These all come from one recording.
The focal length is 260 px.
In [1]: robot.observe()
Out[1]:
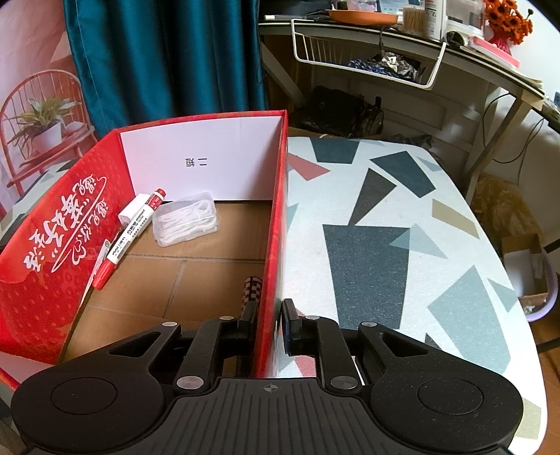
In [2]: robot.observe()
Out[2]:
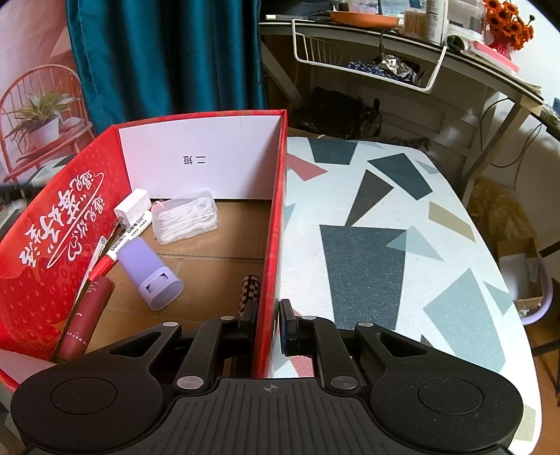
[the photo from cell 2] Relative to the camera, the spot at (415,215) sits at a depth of 33.7cm.
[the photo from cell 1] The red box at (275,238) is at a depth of 12.5cm.
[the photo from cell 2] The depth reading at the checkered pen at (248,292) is 23.4cm.
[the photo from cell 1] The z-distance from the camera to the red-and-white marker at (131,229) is 27.7cm.
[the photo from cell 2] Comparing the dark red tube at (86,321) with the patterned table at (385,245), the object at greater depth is the patterned table.
